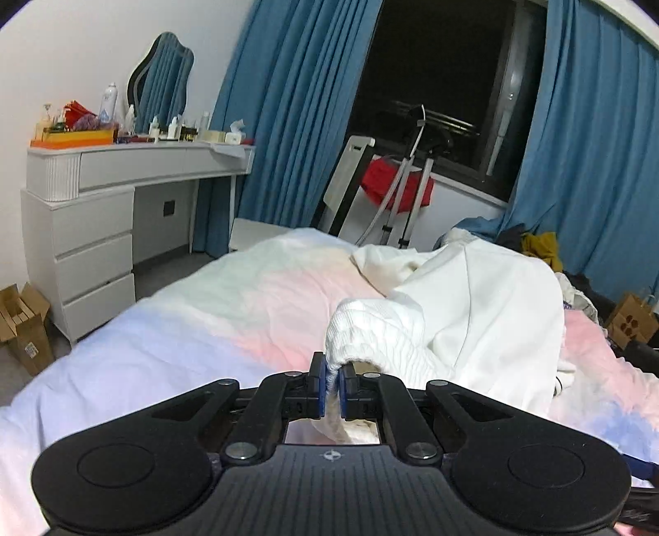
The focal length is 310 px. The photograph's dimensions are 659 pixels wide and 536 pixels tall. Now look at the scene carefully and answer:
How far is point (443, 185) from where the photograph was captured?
162.4 centimetres

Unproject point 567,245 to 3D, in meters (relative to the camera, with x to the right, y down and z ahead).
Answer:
(1.415, -0.258, 1.453)

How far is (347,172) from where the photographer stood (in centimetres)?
133.5

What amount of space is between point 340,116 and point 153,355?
5.541 feet

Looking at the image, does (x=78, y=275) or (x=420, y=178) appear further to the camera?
(x=420, y=178)

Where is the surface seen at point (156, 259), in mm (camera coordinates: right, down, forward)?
(-1146, -188, 1775)

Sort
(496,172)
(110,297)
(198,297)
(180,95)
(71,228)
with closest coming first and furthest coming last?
1. (198,297)
2. (71,228)
3. (110,297)
4. (180,95)
5. (496,172)

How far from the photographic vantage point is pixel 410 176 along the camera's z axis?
4.795ft

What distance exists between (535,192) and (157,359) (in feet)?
5.890

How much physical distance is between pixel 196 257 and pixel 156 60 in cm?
135.7

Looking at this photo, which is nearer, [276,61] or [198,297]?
[198,297]

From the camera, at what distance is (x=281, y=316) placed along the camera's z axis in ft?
1.449

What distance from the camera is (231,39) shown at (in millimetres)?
1500

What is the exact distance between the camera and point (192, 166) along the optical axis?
126.4cm

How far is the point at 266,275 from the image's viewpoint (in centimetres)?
53.0

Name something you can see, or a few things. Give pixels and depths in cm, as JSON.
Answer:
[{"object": "bed", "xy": [185, 329], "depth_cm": 34.4}]

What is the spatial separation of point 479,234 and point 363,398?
1560mm

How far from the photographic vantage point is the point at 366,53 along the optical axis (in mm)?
1446
